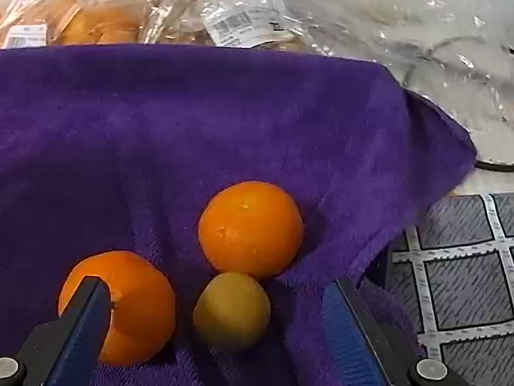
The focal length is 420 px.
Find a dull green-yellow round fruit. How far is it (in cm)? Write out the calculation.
Location: (233, 305)
Endpoints: (215, 347), (250, 277)
Size in the image = √((250 - 215)² + (347 - 277)²) = 78 px
Real size ≈ 2.8 cm
Distance = focal length × real size / size in the image = 420 × 2.8 / 78 = 15.1 cm
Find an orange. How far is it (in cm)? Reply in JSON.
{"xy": [141, 318], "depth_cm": 12.9}
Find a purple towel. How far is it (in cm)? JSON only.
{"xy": [73, 154], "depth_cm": 23.3}
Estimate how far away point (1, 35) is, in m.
0.32
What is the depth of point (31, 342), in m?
0.08
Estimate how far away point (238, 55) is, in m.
0.23
